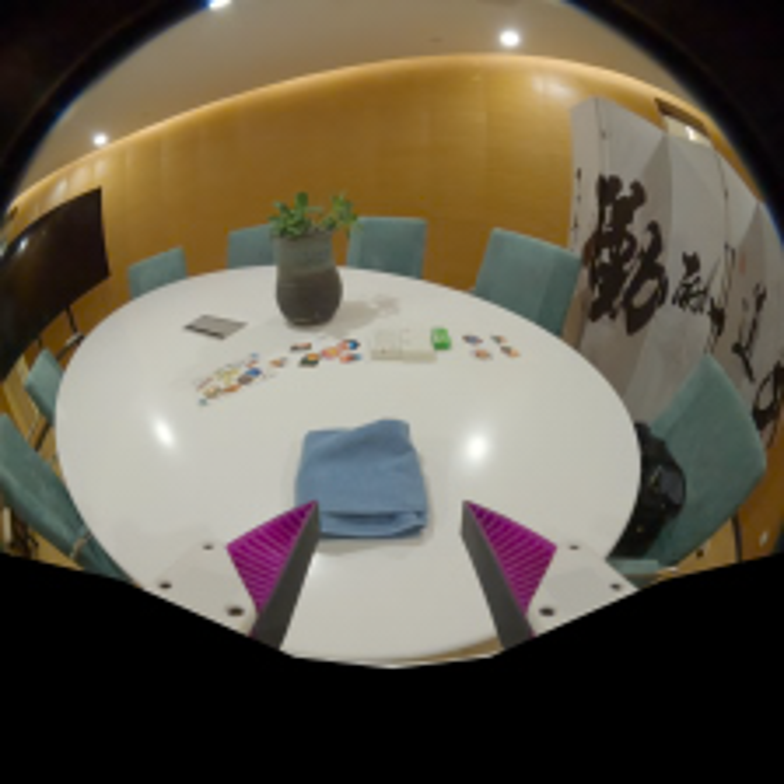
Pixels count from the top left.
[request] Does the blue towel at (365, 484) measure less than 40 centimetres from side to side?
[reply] yes
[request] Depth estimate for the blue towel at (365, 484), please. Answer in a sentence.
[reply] The z-distance from the camera to the blue towel at (365, 484) is 41.3 centimetres.
